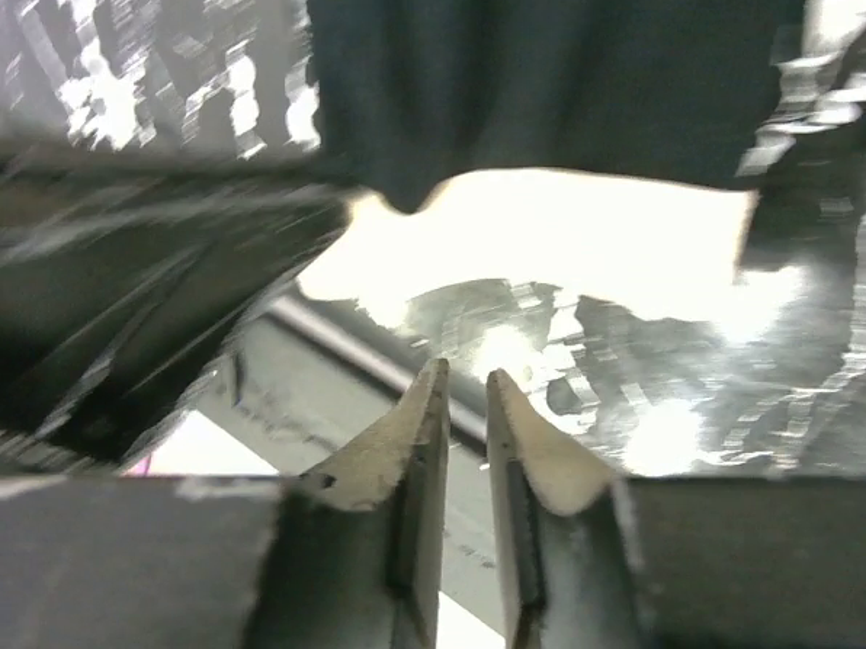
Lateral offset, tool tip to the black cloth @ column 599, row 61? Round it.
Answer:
Right 4 centimetres.
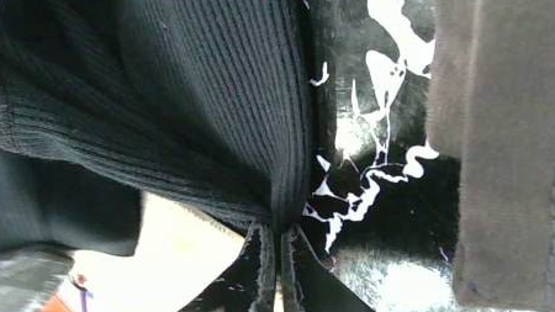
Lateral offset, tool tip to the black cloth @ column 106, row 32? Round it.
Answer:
Left 5 centimetres.
